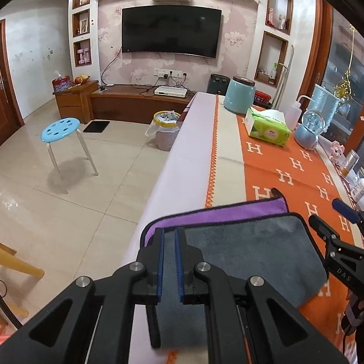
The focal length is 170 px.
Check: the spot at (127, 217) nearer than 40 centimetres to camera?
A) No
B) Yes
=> A
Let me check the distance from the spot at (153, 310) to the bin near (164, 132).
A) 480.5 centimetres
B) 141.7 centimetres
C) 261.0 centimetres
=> B
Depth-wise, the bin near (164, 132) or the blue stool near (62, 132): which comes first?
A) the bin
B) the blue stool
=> B
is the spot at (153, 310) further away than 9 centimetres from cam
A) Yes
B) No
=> A
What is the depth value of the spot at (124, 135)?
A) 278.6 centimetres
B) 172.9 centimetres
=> B
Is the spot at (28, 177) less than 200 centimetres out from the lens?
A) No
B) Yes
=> B
